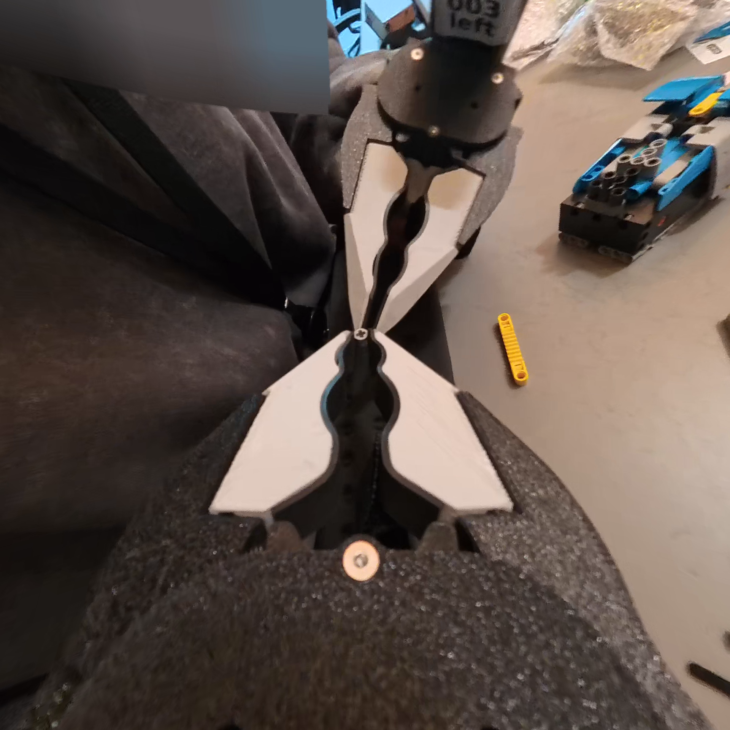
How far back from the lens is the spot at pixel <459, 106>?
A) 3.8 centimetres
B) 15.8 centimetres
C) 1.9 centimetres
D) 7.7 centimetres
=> B) 15.8 centimetres
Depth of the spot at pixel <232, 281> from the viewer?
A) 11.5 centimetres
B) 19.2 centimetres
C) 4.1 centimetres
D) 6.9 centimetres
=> B) 19.2 centimetres
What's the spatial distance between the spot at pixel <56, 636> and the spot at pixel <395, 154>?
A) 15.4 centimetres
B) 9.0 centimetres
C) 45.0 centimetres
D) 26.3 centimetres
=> D) 26.3 centimetres
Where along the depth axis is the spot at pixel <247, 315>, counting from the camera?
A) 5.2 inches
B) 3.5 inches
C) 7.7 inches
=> C) 7.7 inches
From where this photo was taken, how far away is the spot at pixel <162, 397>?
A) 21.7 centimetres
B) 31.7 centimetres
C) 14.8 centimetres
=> C) 14.8 centimetres
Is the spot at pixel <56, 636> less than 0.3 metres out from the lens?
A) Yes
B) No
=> A) Yes
